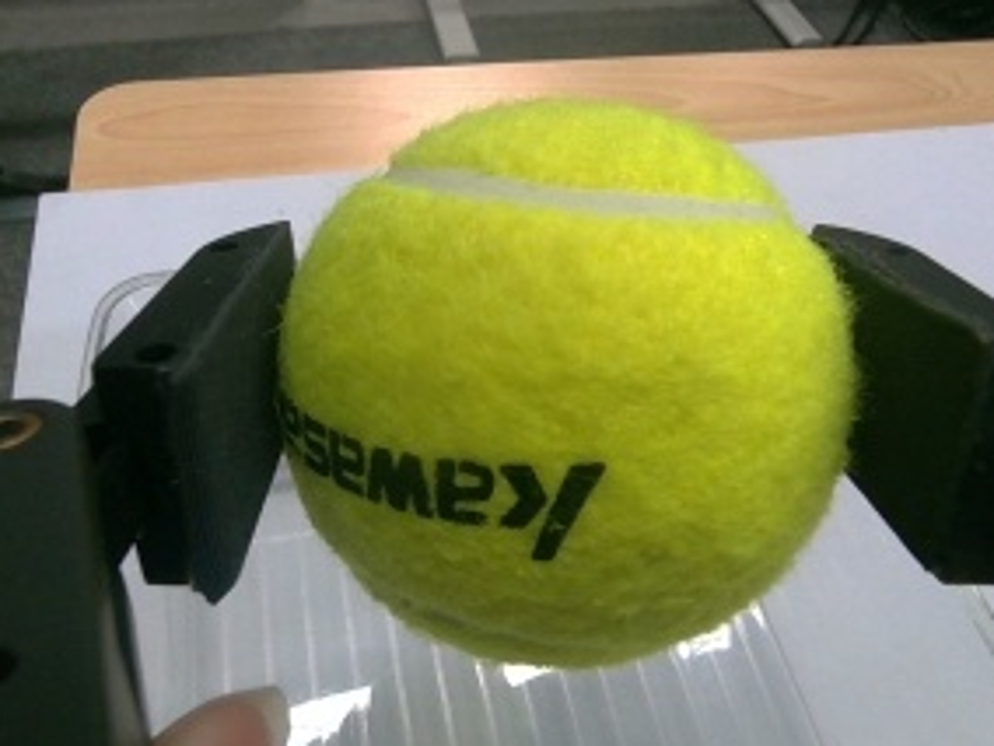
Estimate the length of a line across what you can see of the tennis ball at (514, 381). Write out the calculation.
Real size ~ 6.6 cm
Opposite edges: (281, 381), (852, 381)
Apparent size = 852 - 281 = 571 px
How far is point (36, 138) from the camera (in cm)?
123.7
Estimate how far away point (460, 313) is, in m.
0.07
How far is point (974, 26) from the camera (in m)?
1.53
